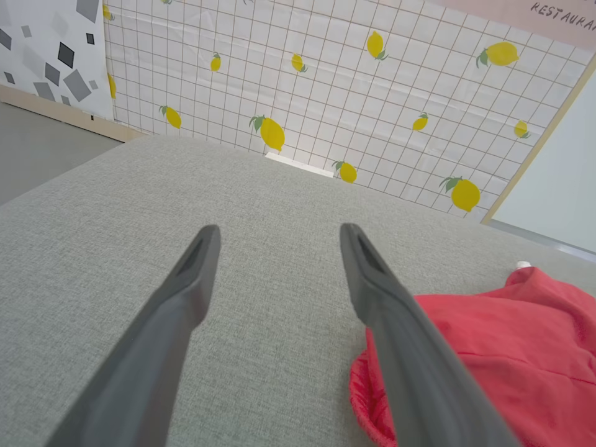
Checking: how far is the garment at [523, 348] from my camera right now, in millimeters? Approx. 178 millimeters
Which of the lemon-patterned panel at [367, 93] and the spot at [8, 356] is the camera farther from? The lemon-patterned panel at [367, 93]
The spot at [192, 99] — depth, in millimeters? Approx. 897 millimeters
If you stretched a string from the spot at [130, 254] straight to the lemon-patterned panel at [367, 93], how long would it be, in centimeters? Approx. 74.8 centimeters
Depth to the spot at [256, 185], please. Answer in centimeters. Approx. 35.4 centimeters
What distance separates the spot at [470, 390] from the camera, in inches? Approx. 2.3 inches
